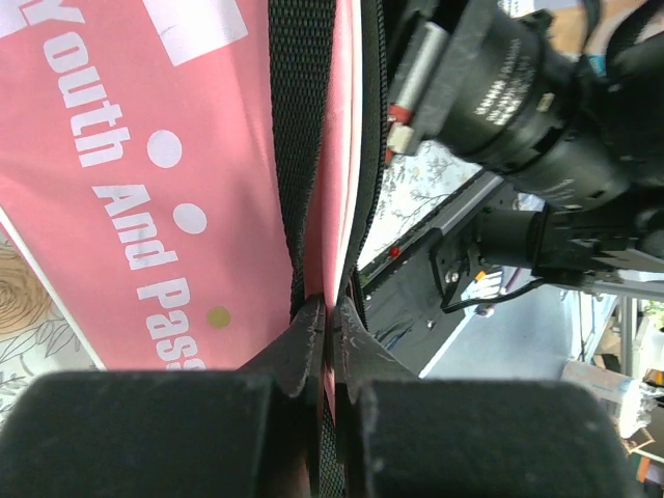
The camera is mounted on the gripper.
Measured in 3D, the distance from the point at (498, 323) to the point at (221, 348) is 45.5 cm.
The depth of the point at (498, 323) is 53.5 cm.
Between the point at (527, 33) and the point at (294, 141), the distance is 10.3 cm.
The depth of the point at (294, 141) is 12.2 cm.
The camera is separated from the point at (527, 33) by 15.2 cm.
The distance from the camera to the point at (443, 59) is 13.5 cm.
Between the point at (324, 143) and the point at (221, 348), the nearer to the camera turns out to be the point at (324, 143).
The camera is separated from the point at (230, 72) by 13.7 cm.
